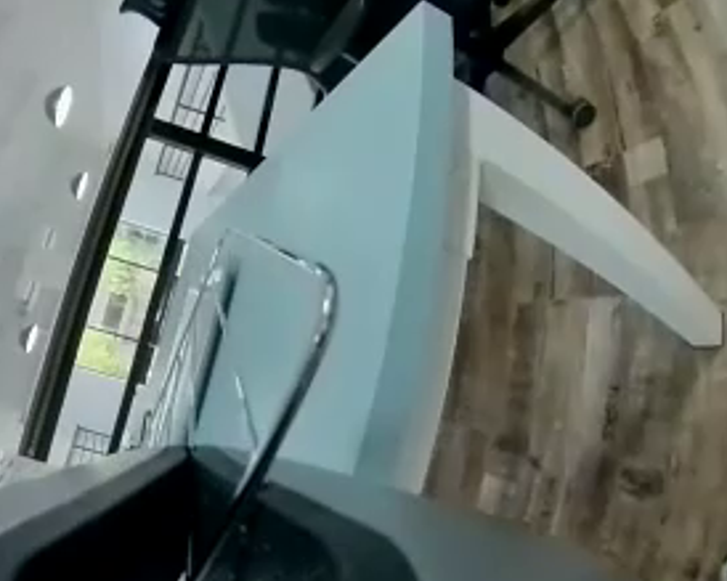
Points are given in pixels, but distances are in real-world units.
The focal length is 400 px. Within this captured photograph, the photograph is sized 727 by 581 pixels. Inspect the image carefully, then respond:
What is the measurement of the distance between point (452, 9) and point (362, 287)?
2.726 feet

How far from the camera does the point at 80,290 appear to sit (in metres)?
0.82

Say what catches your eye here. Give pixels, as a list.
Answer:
- wire rack [264, 383]

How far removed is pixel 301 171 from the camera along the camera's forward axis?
363mm

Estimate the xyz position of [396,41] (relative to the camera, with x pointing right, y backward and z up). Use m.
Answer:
(0.033, -0.259, 0.168)

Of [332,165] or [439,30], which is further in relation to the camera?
[332,165]

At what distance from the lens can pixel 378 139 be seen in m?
0.25

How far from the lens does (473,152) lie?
27.1cm

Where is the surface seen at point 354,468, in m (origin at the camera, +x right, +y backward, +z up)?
(-0.001, -0.185, -0.081)

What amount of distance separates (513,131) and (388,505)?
29.0 centimetres

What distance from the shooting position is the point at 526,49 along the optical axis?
1.13 m

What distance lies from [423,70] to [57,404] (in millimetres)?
1027

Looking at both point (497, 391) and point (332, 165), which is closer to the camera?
point (332, 165)

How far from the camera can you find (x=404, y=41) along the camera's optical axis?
0.822 ft

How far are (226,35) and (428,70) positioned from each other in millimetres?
963

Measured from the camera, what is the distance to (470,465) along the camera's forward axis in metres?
1.01

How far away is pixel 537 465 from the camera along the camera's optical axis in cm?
88.1

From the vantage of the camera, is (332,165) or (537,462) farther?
(537,462)
